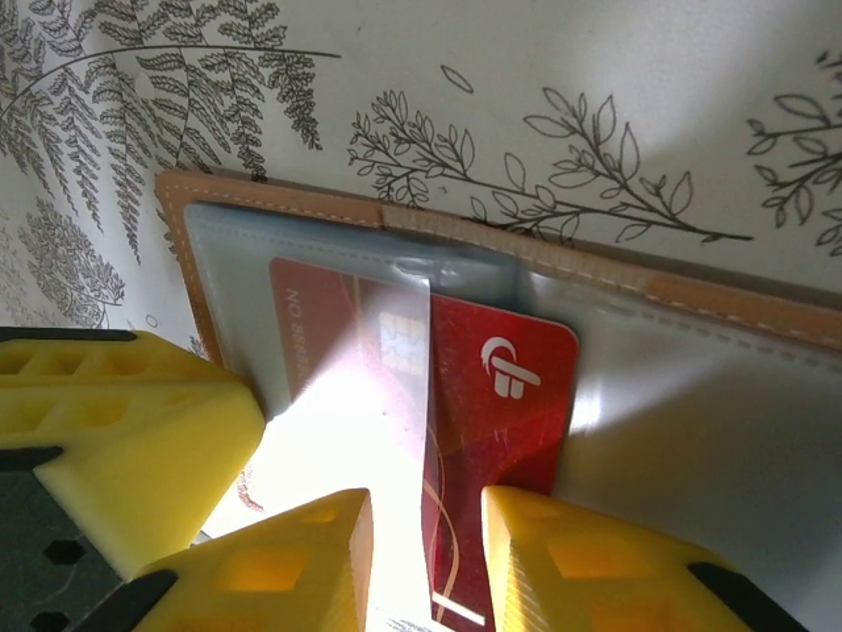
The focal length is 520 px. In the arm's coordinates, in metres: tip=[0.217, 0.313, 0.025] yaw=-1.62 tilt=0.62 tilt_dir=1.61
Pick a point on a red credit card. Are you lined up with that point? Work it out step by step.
Red credit card: at (507, 382)
Where the gripper would land, going straight down: (455, 482)
Offset right in the image ≈ 0.009 m
Offset up in the image ≈ 0.026 m
Image right, in the arm's axes = (cos(yaw), sin(yaw)) = (cos(-1.62), sin(-1.62)) = (-0.049, -0.999)
Image up, in the arm's axes = (-sin(yaw), cos(yaw)) = (0.999, -0.049)
Move = offset right × image right + offset up × image up = 0.009 × (-0.049, -0.999) + 0.026 × (0.999, -0.049) = (0.026, -0.010) m
Target = tip + move = (0.217, 0.313) + (0.026, -0.010) = (0.243, 0.303) m
Distance to move = √(0.026² + (-0.010)²) = 0.028 m
Lined up (within 0.02 m)? 0.028 ≥ 0.02, so no
